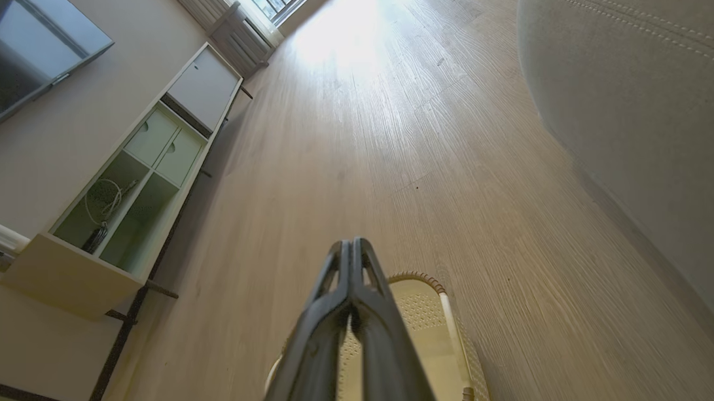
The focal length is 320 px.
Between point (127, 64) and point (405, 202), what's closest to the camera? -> point (405, 202)
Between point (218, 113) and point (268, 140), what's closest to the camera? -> point (268, 140)
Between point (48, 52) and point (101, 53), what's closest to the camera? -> point (48, 52)
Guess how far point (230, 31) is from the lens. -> 318 cm
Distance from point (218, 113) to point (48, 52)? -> 91 cm
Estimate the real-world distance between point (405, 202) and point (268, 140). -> 119 cm
